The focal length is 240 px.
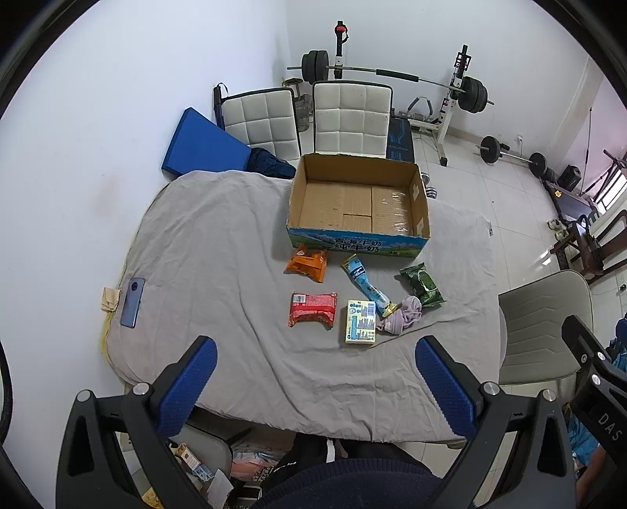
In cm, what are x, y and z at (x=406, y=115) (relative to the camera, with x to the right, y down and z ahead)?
(86.8, -144.1, 185.1)

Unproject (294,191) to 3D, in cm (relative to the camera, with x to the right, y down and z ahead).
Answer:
(-5.5, -18.8, 58.0)

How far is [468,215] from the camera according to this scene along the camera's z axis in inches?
25.45

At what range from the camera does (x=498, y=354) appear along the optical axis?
464 millimetres

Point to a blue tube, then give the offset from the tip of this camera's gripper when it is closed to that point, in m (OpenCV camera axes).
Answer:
(362, 280), offset (0.108, -0.002, 0.423)

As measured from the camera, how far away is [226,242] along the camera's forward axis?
2.082 feet

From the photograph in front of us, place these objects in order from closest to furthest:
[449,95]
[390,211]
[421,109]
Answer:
1. [390,211]
2. [449,95]
3. [421,109]

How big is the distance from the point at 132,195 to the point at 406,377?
96.3 cm

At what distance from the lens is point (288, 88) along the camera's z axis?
0.903 metres

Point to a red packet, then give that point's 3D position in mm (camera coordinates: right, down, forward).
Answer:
[312,309], at (-8, 94, 525)

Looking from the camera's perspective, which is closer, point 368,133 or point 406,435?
point 406,435

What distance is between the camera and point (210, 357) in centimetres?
11.1

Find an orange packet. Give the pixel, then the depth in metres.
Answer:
[308, 264], 0.567 metres

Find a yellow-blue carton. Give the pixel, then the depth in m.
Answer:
(361, 321), 0.491 m

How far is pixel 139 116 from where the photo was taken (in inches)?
20.65

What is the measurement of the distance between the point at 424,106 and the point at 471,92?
1.978 feet

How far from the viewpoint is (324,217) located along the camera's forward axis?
2.156 feet

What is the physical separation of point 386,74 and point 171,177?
168.3cm

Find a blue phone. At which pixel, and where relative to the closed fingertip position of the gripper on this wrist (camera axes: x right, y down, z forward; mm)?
[133,302], offset (-545, 74, 428)

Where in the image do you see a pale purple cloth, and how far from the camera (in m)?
[403, 314], 0.493 m

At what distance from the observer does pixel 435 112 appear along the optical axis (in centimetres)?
173.4

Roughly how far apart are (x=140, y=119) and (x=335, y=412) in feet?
3.397
